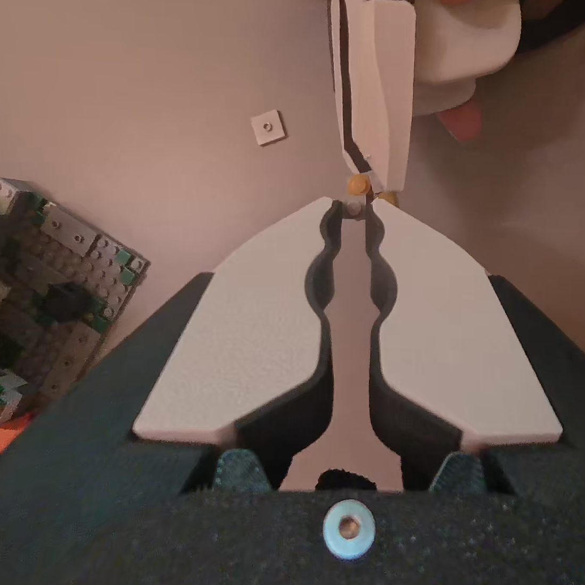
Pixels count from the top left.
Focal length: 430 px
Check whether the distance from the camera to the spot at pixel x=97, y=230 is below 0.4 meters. Yes
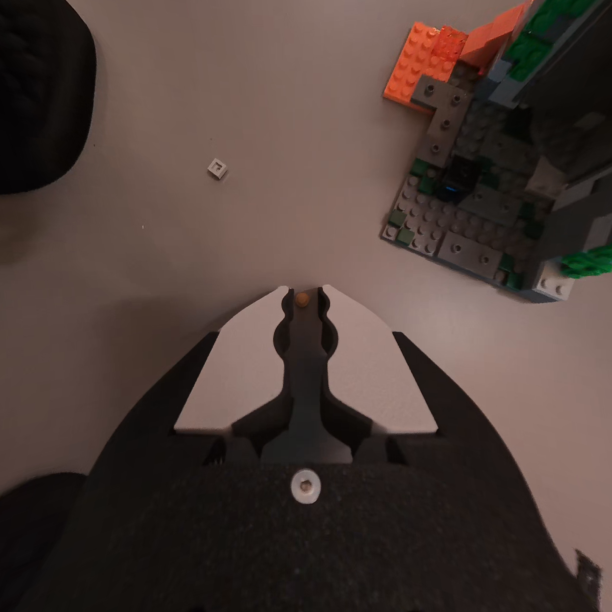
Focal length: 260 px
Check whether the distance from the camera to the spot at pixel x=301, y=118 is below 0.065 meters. No
